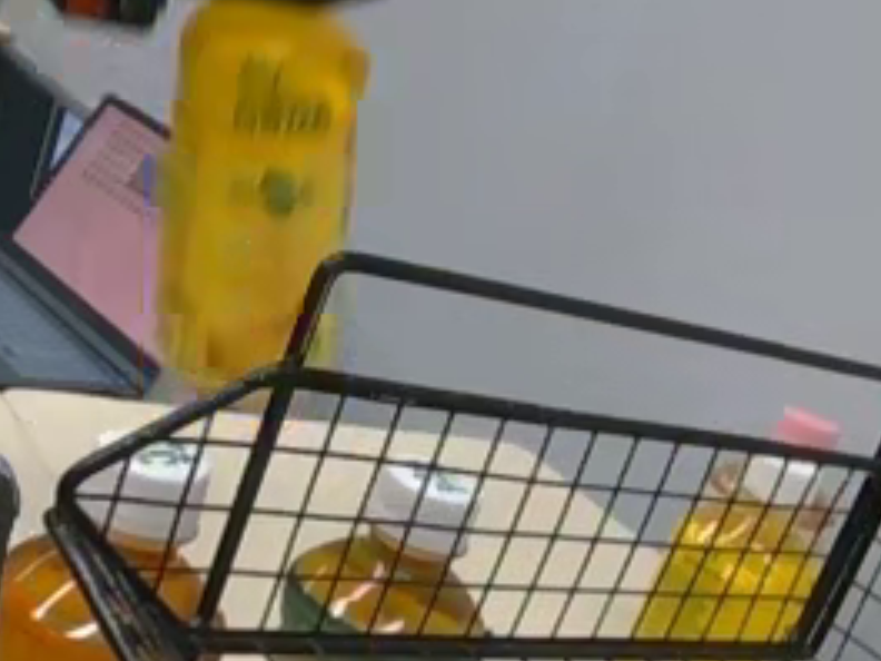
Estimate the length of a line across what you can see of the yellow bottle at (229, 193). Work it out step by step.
Actual size ≈ 5.7 cm
Edge pixels: (162, 184), (344, 210)
Apparent size = sqrt((344 - 162)^2 + (210 - 184)^2) = 184 px
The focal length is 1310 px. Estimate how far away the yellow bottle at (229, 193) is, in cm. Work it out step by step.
Distance from the camera = focal length * actual size / apparent size = 1310 * 5.7 / 184 = 40.6 cm
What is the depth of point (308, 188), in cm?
39.6
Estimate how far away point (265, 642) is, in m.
0.26
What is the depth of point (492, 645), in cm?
28.6
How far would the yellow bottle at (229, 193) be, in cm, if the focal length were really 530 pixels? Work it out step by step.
Distance from the camera = focal length * actual size / apparent size = 530 * 5.7 / 184 = 16.4 cm
